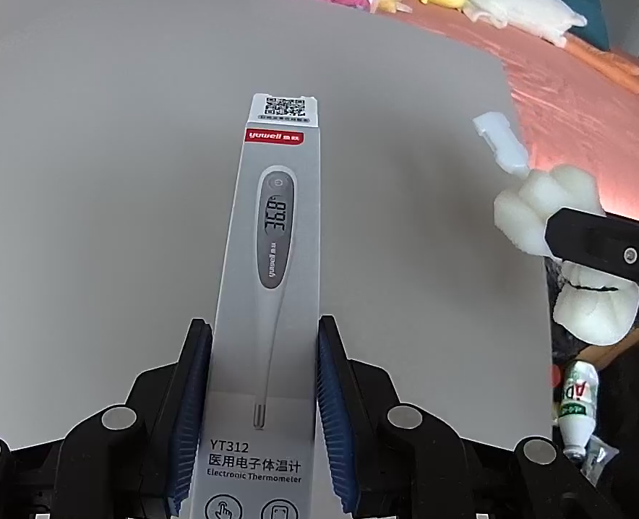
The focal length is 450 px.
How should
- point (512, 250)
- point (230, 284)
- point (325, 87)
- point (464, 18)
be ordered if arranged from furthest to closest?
point (464, 18), point (325, 87), point (512, 250), point (230, 284)

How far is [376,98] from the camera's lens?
1.117ft

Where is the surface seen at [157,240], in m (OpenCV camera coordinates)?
(-0.083, -0.009, 0.218)

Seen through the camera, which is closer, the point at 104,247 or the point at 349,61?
the point at 104,247

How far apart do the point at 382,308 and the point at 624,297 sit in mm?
119

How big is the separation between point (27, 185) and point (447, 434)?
253 mm

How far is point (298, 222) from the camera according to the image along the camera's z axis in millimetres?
131

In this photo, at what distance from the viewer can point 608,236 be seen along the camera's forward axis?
0.127 m

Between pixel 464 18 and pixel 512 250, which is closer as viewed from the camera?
pixel 512 250

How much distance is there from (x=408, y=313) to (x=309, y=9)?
1.200ft

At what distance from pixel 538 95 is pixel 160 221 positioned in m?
1.182

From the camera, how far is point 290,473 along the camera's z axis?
0.309ft

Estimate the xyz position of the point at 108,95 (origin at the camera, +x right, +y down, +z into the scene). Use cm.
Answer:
(-15.0, -11.8, 28.1)

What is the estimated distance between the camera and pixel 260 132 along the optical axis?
0.150 metres

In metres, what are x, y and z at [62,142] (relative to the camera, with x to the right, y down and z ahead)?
(-0.164, -0.075, 0.246)

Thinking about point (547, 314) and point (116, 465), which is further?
point (547, 314)

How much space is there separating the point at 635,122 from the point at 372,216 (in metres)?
1.446

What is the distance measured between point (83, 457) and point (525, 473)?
0.253ft

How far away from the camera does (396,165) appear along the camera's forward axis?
0.963 ft

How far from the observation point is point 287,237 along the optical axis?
0.417 feet

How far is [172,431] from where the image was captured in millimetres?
76

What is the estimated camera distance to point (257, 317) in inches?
4.42

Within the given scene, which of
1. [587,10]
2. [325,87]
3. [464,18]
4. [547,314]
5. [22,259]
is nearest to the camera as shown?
[22,259]
